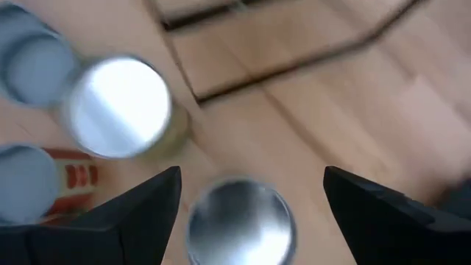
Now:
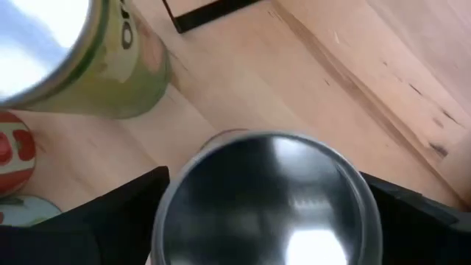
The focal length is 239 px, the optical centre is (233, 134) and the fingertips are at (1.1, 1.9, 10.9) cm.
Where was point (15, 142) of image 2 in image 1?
[89, 172]
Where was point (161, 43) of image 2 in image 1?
[187, 113]
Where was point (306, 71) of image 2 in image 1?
[284, 136]
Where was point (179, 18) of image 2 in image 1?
[202, 100]
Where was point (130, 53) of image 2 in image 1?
[176, 128]
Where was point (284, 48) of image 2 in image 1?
[270, 121]
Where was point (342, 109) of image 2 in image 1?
[307, 161]
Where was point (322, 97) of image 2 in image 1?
[294, 153]
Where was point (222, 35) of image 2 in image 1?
[229, 111]
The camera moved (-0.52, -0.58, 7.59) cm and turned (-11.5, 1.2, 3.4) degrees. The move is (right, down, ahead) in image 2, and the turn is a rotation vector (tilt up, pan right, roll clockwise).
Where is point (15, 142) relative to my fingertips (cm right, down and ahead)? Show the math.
Match in image 1: (89, 172)
Lens distortion: small
Corrected for the turn = (89, 172) rotated by (11.5, -1.2, -3.4) degrees = (85, 132)
Shift in x = 85 - 15 = 70 px
Pixels from centre = 85 - 233 = -148 px
Depth = (focal length * move right - pixels from centre * move ahead) / shift = (239 * (-0.52) - (-148) * 7.59) / 70 = (-124.28 - (-1123.32)) / 70 = 999.04 / 70 = 14.3 cm
Right of the camera ~ -13.2 cm
Down from the camera ~ 0.5 cm
Offset = (right, down, depth) - fingertips = (-13.2, 0.5, 14.3) - (1.1, 1.9, 10.9) = (-14.3, -1.4, 3.4) cm
Between the fingers? no
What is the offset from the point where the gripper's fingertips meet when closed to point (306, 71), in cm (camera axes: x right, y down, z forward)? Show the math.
Match in image 1: (284, 136)
Lens distortion: small
Corrected for the turn = (284, 136) rotated by (11.5, -1.2, -3.4) degrees = (278, 85)
Shift in x = 278 - 306 = -28 px
Pixels from centre = 278 - 233 = 45 px
Depth = (focal length * move right - pixels from centre * move ahead) / shift = (239 * (-0.52) - 45 * 7.59) / (-28) = (-124.28 - 341.55) / (-28) = -465.83 / (-28) = 16.6 cm
Right of the camera = (x - centre x) * depth / focal length = (306 - 233) * 16.6 / 239 = 5.1 cm
Down from the camera = (y - centre y) * depth / focal length = (71 - 134) * 16.6 / 239 = -4.4 cm
Offset = (right, down, depth) - fingertips = (5.1, -4.4, 16.6) - (1.1, 1.9, 10.9) = (4.0, -6.3, 5.7) cm
Between the fingers? no
